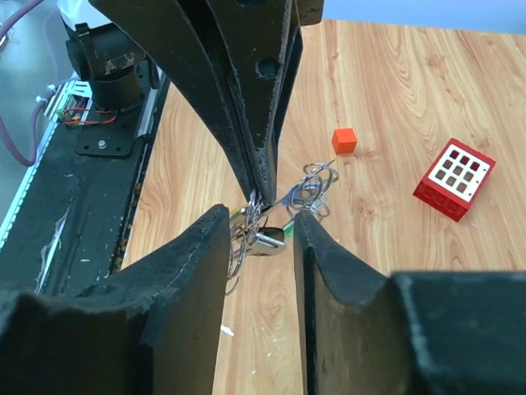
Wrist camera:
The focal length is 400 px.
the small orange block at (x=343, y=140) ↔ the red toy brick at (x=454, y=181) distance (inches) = 6
